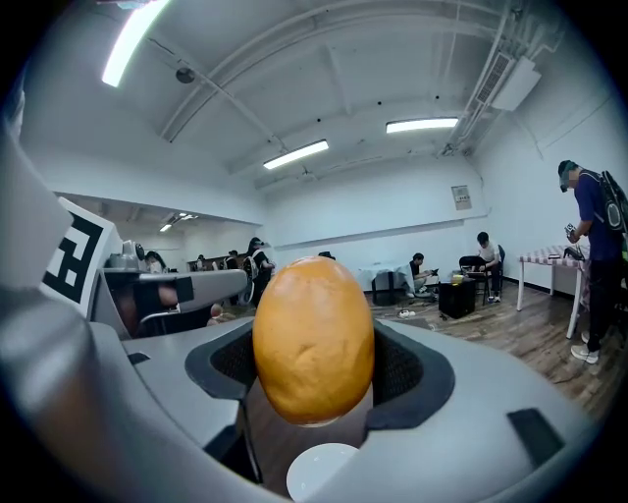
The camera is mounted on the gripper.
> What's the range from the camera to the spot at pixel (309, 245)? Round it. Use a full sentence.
Looking through the camera, the spot at pixel (309, 245) is about 4.3 metres away.
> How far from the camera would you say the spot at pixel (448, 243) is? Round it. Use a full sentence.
In this image, the depth of the spot at pixel (448, 243) is roughly 3.0 metres.
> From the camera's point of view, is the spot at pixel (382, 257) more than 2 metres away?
Yes
